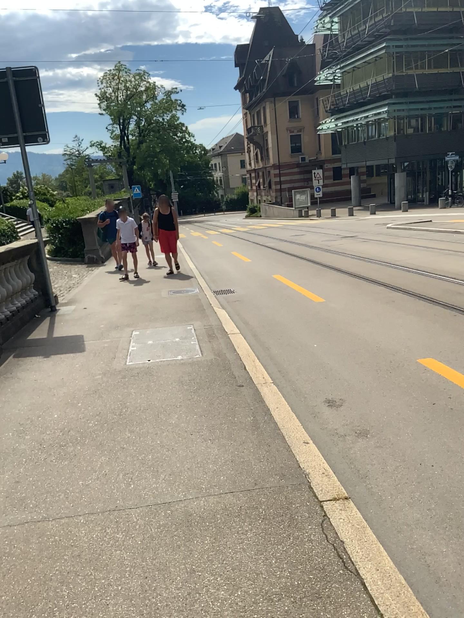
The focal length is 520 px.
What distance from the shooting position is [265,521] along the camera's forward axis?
2344mm

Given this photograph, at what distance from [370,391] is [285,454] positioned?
1.33 m

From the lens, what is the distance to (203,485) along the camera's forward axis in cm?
269

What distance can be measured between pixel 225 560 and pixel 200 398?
1842 mm

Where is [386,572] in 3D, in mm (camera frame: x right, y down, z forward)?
(605, 1050, 2006)

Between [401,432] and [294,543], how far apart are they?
1.38 meters

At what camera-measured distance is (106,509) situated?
254 centimetres

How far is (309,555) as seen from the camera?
6.93ft

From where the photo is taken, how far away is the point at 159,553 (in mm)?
2191

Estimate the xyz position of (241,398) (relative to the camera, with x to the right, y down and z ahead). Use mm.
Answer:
(80, 714, 3834)

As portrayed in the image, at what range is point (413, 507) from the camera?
249 centimetres

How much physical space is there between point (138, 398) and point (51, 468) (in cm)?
110

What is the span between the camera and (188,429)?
3381 mm

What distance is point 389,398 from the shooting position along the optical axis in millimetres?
3861

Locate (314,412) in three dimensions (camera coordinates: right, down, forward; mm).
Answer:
(603, 802, 3740)

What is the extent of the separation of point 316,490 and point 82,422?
71.6 inches

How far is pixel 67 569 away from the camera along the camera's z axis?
84.1 inches
